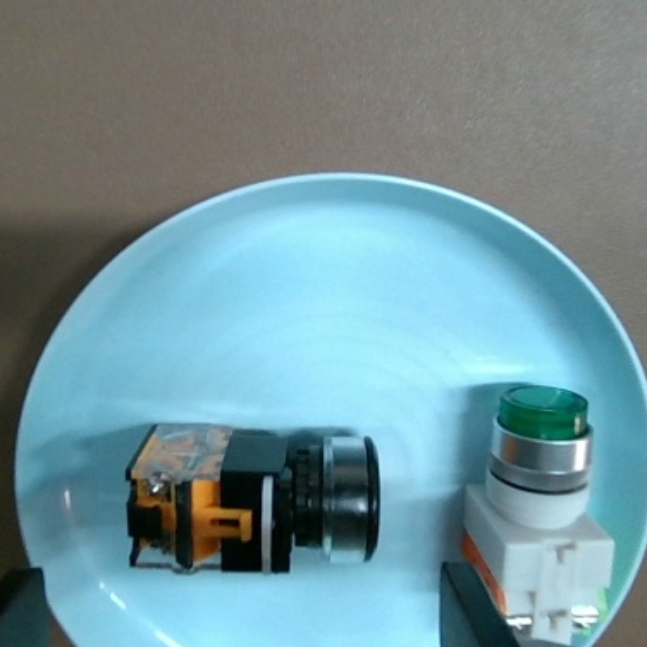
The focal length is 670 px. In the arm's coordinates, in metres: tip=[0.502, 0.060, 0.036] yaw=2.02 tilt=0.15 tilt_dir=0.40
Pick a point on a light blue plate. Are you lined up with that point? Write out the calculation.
Light blue plate: at (377, 307)
Where the gripper would land: (250, 551)
Gap right in the picture ~ 0.036 m
Gap up in the picture ~ 0.059 m
Picture right, in the arm's axes = (cos(yaw), sin(yaw)) = (cos(2.02), sin(2.02)) = (-0.434, 0.901)
Picture up, in the arm's axes = (-sin(yaw), cos(yaw)) = (-0.901, -0.434)
Move = gap right * picture right + gap up * picture up = 0.036 * (-0.434, 0.901) + 0.059 * (-0.901, -0.434) = (-0.069, 0.007) m
New position = tip + move = (0.502, 0.060) + (-0.069, 0.007) = (0.433, 0.067) m
Length of the move = sqrt((-0.069)**2 + 0.007**2) = 0.069 m
Lined up (within 0.02 m)? 0.069 >= 0.02, so no
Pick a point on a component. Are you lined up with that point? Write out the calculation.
Component: at (224, 496)
Where the gripper would land: (250, 551)
Gap right in the picture ~ -0.006 m
Gap up in the picture ~ 0.016 m
Picture right, in the arm's axes = (cos(yaw), sin(yaw)) = (cos(2.02), sin(2.02)) = (-0.434, 0.901)
Picture up, in the arm's axes = (-sin(yaw), cos(yaw)) = (-0.901, -0.434)
Move = gap right * picture right + gap up * picture up = -0.006 * (-0.434, 0.901) + 0.016 * (-0.901, -0.434) = (-0.012, -0.012) m
New position = tip + move = (0.502, 0.060) + (-0.012, -0.012) = (0.490, 0.048) m
Length of the move = sqrt((-0.012)**2 + (-0.012)**2) = 0.017 m
Lined up (within 0.02 m)? 0.017 < 0.02, so yes
